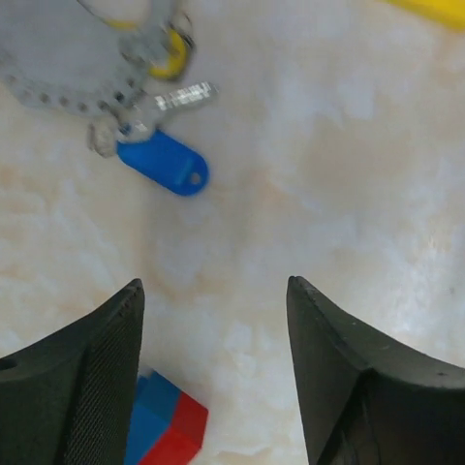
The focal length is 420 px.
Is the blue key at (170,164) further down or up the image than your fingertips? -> Up
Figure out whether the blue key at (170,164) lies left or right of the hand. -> Left
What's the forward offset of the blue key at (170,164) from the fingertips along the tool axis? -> Approx. 73 mm
